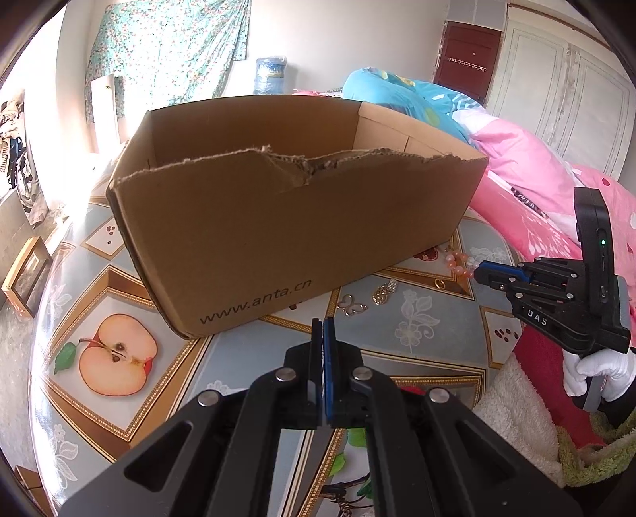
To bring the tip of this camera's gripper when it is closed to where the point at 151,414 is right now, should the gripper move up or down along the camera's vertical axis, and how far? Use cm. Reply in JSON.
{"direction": "down", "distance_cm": 4.3}

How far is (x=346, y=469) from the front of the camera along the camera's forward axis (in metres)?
0.090

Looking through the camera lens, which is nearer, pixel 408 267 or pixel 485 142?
pixel 408 267

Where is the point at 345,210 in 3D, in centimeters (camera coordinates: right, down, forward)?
(1.3, -2.8, 11.9)

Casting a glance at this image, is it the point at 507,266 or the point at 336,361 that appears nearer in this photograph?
the point at 336,361

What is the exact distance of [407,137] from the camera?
9.29 inches

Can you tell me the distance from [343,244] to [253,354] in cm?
8.1

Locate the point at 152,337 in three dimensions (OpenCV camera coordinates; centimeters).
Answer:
(-10.2, 4.3, 12.1)

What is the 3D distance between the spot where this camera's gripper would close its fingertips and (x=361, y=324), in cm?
3.7

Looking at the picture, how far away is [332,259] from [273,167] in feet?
0.247

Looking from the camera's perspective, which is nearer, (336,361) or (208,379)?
(336,361)

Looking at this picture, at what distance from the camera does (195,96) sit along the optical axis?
129.1 centimetres

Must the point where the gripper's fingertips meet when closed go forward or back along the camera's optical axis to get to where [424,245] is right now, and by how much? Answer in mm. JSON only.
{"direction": "forward", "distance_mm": 75}

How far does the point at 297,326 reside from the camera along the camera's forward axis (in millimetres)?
147

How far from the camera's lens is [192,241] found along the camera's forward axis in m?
0.083

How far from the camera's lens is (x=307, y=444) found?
9.8 cm

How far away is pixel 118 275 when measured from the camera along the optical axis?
14.4cm

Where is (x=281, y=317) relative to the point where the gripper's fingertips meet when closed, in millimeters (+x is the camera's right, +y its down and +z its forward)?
(-23, -4, 19)

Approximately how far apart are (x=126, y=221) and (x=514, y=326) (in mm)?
275

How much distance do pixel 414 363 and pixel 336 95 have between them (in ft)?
2.652

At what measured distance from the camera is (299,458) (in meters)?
0.092

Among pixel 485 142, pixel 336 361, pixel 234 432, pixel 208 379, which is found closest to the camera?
pixel 234 432

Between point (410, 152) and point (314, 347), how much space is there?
24.5cm

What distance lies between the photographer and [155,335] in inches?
4.83

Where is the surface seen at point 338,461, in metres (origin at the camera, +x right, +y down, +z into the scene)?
(0.010, 0.096, 0.093)

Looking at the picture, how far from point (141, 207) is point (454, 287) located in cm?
22.2

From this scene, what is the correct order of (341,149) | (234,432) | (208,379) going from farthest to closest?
(341,149)
(208,379)
(234,432)
